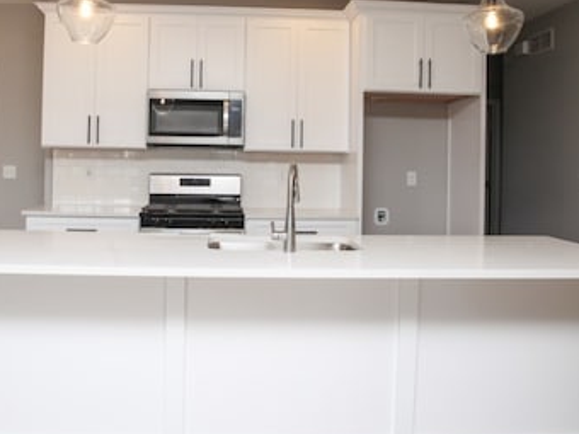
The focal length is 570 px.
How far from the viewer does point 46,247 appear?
2118mm

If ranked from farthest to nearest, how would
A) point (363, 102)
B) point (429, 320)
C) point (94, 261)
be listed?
point (363, 102) > point (429, 320) > point (94, 261)

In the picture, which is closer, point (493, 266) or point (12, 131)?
point (493, 266)

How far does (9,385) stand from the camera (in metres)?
2.12

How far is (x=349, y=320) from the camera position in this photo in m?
2.25

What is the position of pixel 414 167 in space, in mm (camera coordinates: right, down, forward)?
(965, -396, 4554)

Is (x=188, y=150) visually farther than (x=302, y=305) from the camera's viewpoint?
Yes

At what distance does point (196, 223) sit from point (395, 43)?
6.00ft

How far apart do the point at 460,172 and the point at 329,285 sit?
2.54 m

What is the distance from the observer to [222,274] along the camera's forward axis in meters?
1.84

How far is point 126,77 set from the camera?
3.87 m

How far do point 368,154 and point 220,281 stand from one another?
2629 mm

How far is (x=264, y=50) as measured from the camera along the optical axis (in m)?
3.98

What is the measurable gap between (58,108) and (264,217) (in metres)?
1.64

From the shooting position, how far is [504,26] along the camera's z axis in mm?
2490

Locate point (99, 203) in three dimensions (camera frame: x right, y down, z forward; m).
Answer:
(-1.44, -0.10, 4.22)

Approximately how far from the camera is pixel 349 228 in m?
3.91

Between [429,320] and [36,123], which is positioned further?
[36,123]

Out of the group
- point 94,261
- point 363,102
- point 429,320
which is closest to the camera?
point 94,261

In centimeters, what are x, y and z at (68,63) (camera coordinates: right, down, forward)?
(-155, -107, 381)

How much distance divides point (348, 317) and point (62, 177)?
2837 mm

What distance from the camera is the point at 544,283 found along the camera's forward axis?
91.9 inches

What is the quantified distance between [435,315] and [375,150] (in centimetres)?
241
